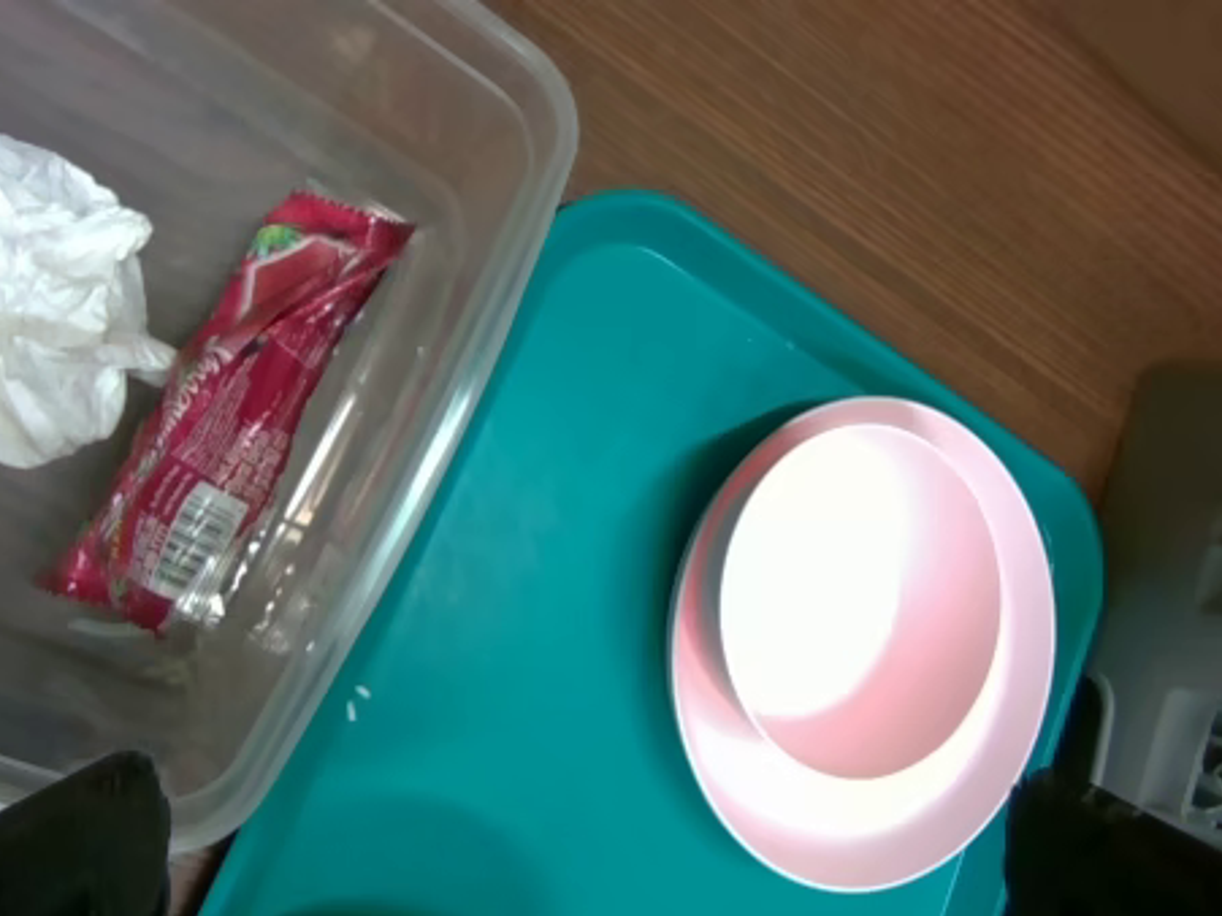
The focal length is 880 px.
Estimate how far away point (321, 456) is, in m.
0.268
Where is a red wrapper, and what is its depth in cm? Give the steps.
Pixel: (204, 462)
Edges: (118, 610), (351, 206)
Size in pixels = √((351 - 118)² + (610 - 206)²) = 466 px
Real size ≈ 13.3 cm
Distance = focal length × real size / size in pixels = 880 × 13.3 / 466 = 25.1 cm
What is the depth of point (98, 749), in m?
0.243
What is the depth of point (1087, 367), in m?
0.419
